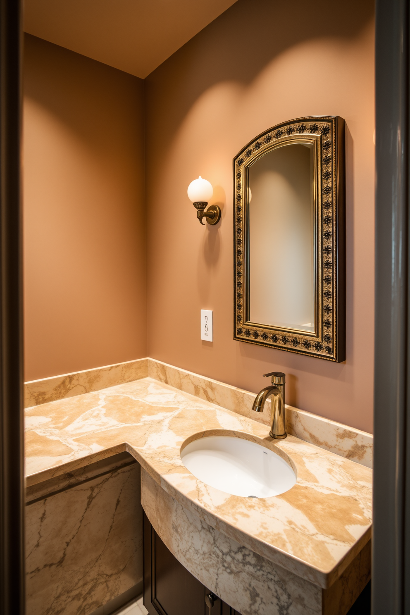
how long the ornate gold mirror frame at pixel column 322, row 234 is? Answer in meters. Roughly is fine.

0.8 m.

